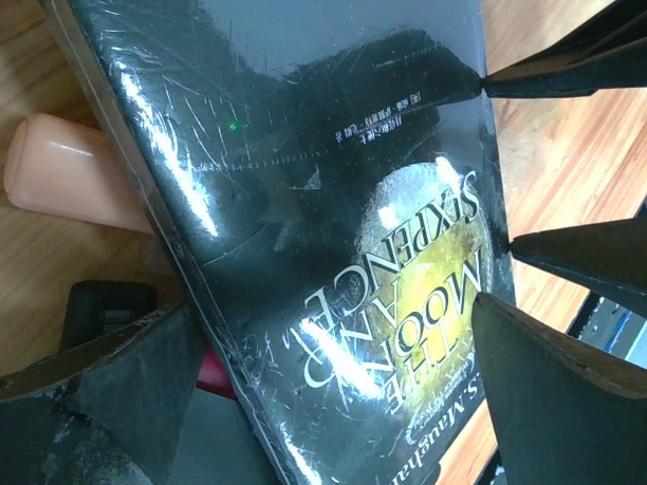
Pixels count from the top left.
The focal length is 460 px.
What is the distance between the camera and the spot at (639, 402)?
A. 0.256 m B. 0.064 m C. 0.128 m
B
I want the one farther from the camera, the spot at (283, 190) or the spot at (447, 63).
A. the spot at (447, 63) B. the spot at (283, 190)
A
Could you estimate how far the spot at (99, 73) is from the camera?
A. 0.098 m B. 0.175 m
A
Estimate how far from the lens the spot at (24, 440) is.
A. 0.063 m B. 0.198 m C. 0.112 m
A
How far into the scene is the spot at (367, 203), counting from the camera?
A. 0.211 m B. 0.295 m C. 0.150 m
C
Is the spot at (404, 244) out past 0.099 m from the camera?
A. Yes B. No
A
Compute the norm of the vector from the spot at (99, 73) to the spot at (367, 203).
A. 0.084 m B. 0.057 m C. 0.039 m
A
